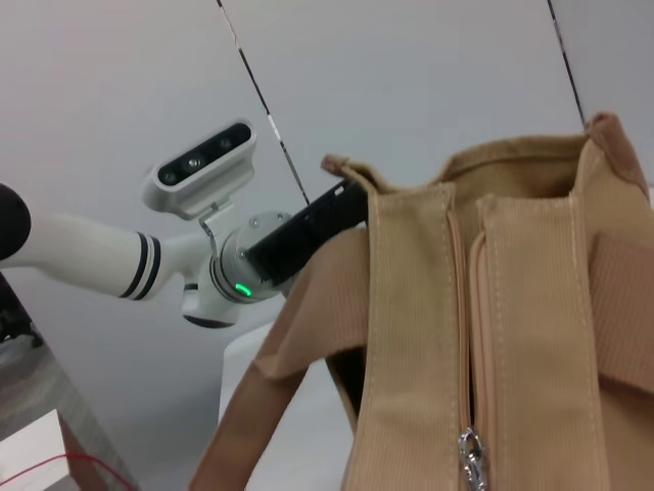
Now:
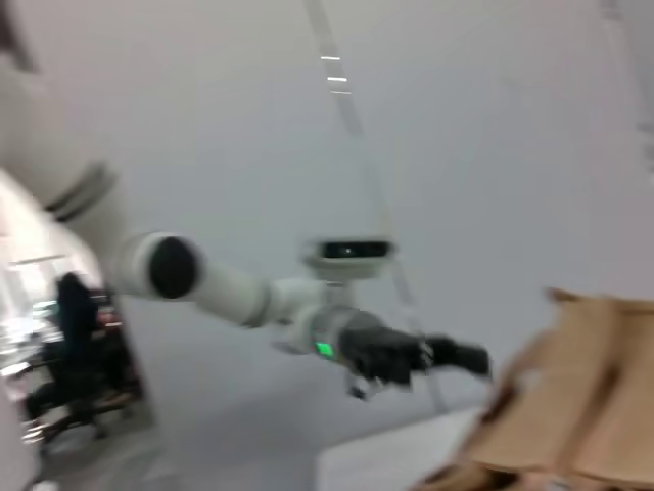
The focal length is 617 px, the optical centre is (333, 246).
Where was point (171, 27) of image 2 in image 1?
out of view
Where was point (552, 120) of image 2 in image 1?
out of view
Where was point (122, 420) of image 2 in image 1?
hidden
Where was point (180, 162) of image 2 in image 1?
[8, 55]
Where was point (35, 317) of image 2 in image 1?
out of view
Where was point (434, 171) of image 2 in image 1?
[309, 30]
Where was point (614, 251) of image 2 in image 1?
[508, 95]
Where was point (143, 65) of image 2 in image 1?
out of view
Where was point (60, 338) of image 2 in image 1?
out of view
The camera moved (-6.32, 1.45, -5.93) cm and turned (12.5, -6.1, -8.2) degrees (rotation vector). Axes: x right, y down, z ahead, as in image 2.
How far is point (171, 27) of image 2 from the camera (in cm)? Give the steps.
Same point in image 1: out of view, so can't triangulate
Depth by eye: about 84.1 cm
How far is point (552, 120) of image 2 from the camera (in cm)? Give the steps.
Same point in image 1: out of view, so can't triangulate
Depth by eye: about 89.5 cm
